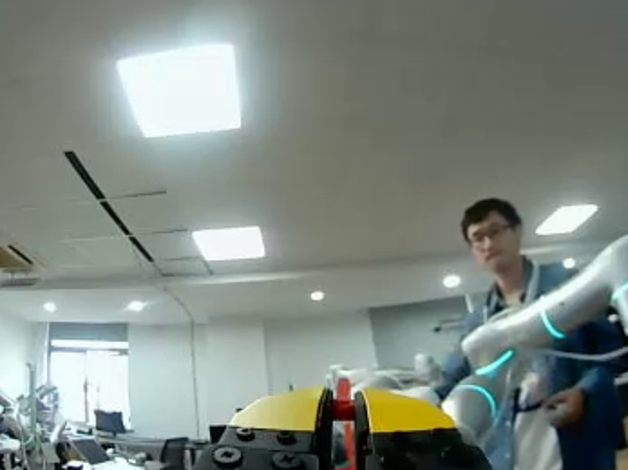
Prompt: Along the viewing direction, how far away is the surface at (47, 344)?
Response: About 4.95 meters

Prompt: The surface at (82, 31) and the surface at (543, 24): distance?
Response: About 2.26 meters

Prompt: I'm trying to figure out if the surface at (294, 357) or the surface at (301, 187) is closer to the camera. Which?
Response: The surface at (301, 187)

Prompt: Depth of the surface at (82, 31) from the viewer?
Response: About 1.35 meters

Prompt: Does the surface at (543, 24) lie farther from the camera than the surface at (362, 154)? Write 1 for yes and 0 for no.
Response: 0

